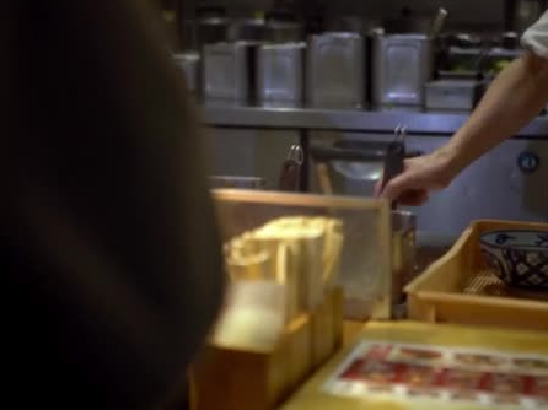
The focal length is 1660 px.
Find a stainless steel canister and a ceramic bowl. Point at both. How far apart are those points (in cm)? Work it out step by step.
Stainless steel canister: at (336, 70), depth ≈ 464.1 cm
Ceramic bowl: at (536, 257), depth ≈ 242.6 cm
Gap in the image plane ≈ 54.0 cm
Depth gap = 464.1 - 242.6 = 221.5 cm
Straight-line distance = √(gap in the image plane² + depth gap²) = √(54.0² + 221.5²) = 228.0 cm
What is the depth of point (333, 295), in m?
2.173
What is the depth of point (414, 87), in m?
4.561
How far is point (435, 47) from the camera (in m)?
4.651
